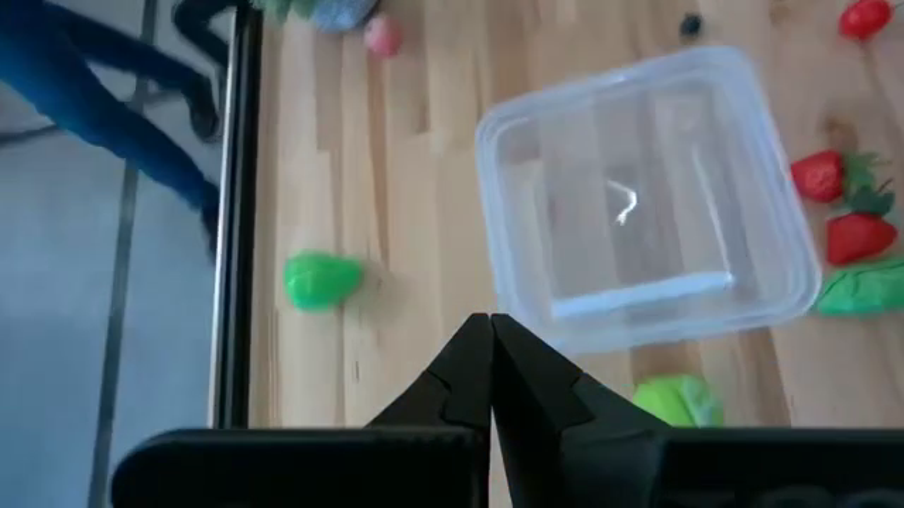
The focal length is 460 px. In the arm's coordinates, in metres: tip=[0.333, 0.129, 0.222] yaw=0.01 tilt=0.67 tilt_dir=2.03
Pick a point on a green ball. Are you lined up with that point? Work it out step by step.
Green ball: pixel (321, 275)
Where the gripper would land if lowered straight down: (579, 361)
Offset right in the image ≈ -0.193 m
Offset up in the image ≈ 0.068 m
Image right, in the arm's axes = (cos(yaw), sin(yaw)) = (cos(0.01), sin(0.01)) = (1.000, 0.010)
Image up, in the arm's axes = (-sin(yaw), cos(yaw)) = (-0.010, 1.000)
Move = offset right · image right + offset up · image up = -0.193 · (1.000, 0.010) + 0.068 · (-0.010, 1.000) = (-0.194, 0.066) m
New position = tip + move = (0.333, 0.129) + (-0.194, 0.066) = (0.139, 0.195) m
Length of the move = √((-0.194)² + 0.066²) = 0.205 m
Lined up (within 0.02 m)? 0.205 ≥ 0.02, so no
